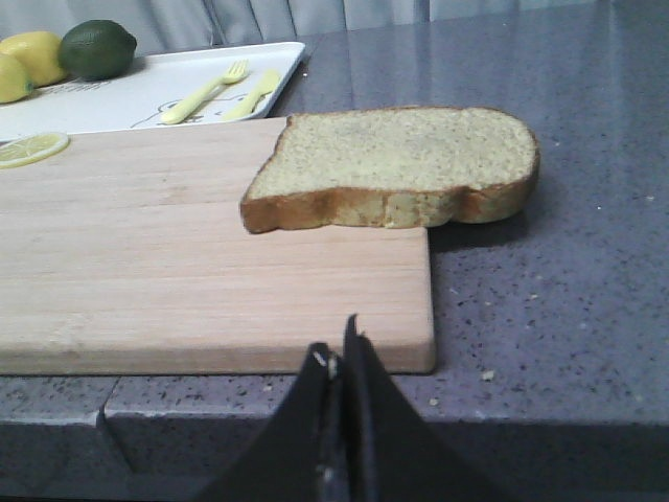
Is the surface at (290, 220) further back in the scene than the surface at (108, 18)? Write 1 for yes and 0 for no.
0
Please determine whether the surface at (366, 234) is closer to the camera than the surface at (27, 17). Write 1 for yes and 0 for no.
1
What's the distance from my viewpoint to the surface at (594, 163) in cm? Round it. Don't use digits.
thirty centimetres
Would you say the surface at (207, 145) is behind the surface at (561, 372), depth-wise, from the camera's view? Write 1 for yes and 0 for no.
1
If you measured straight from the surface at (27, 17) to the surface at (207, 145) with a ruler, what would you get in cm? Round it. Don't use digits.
fifty-nine centimetres
